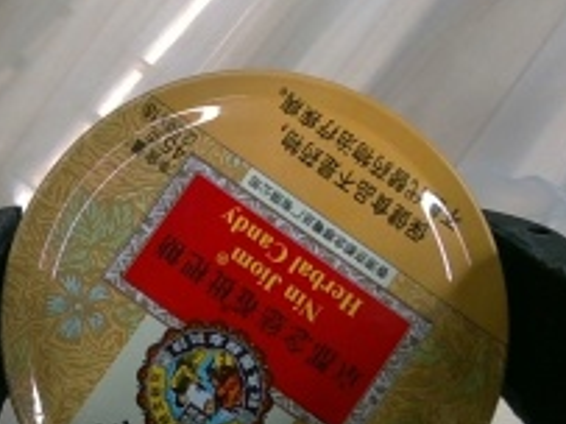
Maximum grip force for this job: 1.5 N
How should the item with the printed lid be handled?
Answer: Grip its sides gently, keep it level
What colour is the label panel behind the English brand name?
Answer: Red
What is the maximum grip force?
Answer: 1.5 N
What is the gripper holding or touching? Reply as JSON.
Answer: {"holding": "round herbal candy tin"}
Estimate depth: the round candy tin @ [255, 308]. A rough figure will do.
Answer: 8 cm.
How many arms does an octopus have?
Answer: Eight
